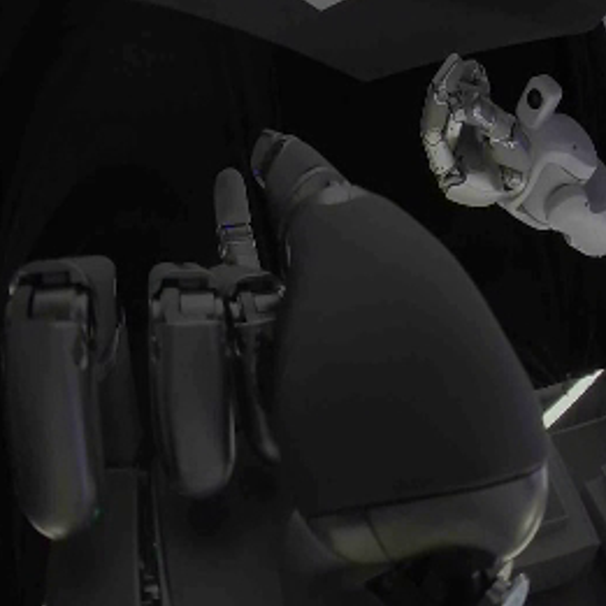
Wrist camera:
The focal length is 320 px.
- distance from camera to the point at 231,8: 32 cm
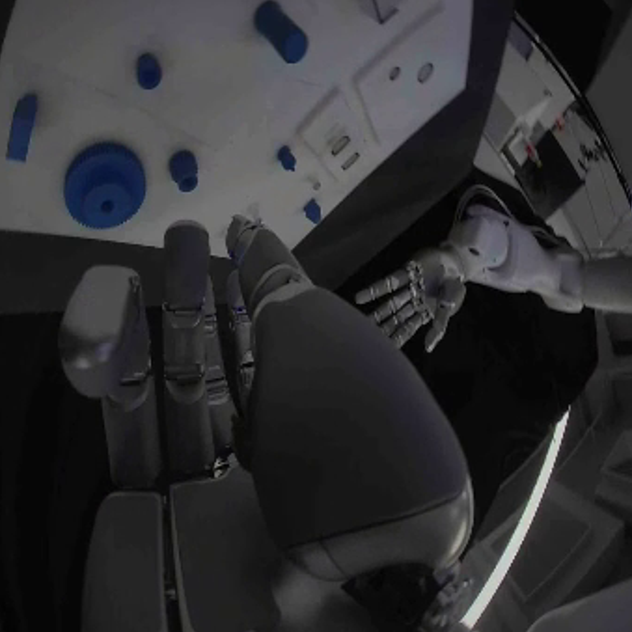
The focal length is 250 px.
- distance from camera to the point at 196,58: 10 cm
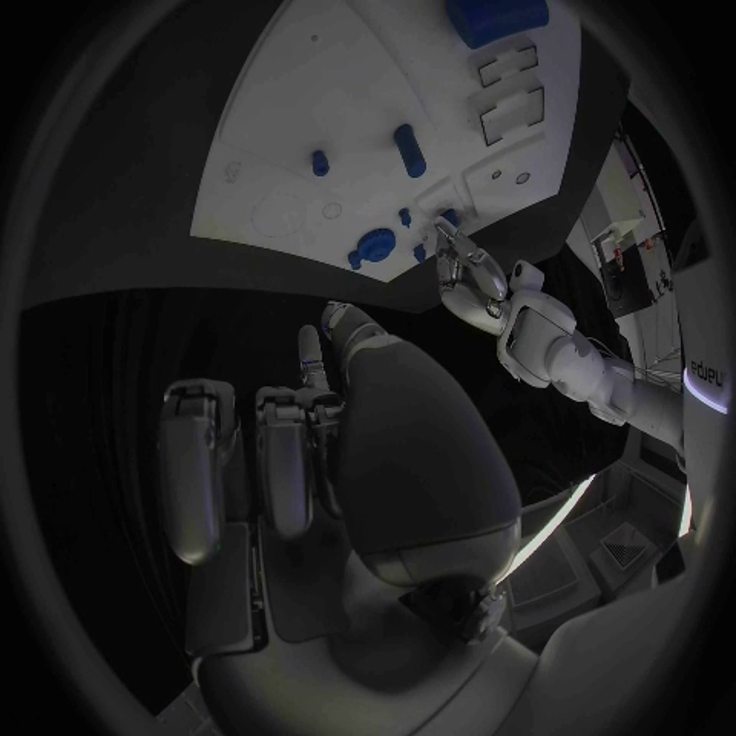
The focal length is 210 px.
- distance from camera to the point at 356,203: 20 cm
